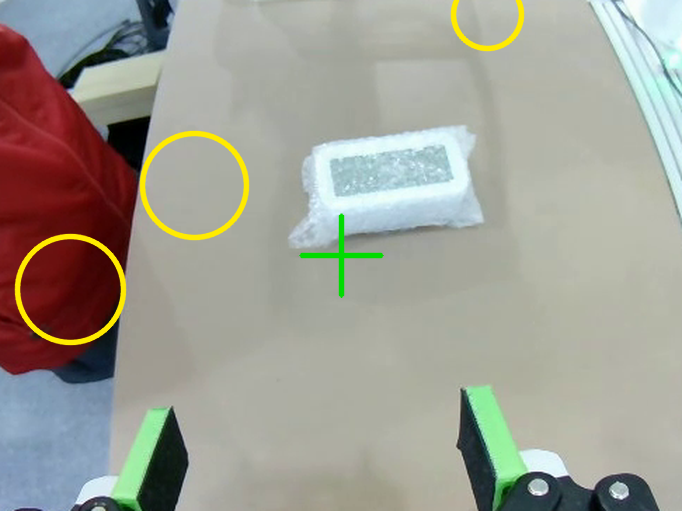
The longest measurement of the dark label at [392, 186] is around 4.2 inches.
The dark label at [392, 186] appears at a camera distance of 17.6 inches.
